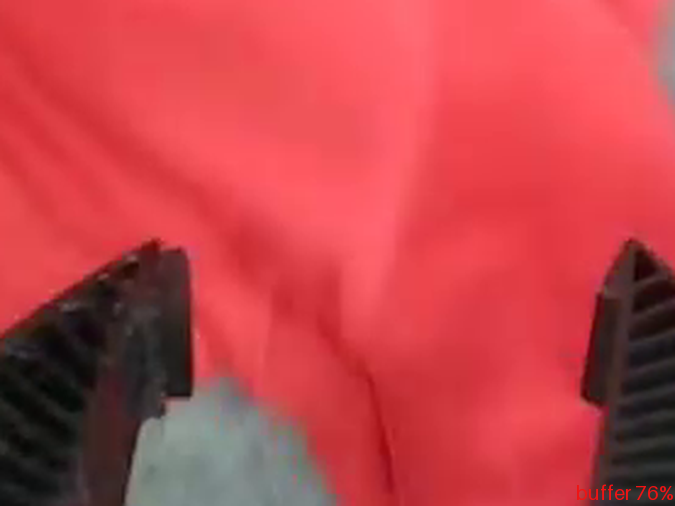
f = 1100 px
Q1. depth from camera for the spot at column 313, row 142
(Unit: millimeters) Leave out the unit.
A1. 163

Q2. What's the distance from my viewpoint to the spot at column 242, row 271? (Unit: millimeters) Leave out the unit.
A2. 175

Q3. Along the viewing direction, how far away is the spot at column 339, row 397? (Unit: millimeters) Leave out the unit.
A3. 187

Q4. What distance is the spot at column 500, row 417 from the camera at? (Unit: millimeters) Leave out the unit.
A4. 184

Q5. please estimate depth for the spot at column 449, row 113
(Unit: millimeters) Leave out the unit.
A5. 166

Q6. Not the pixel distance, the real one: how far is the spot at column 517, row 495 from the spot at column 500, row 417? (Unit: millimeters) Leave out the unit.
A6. 14

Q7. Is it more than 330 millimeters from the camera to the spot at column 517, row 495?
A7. no

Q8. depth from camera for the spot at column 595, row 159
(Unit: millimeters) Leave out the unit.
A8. 171

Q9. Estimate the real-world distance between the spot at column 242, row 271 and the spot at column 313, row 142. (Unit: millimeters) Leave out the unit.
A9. 25

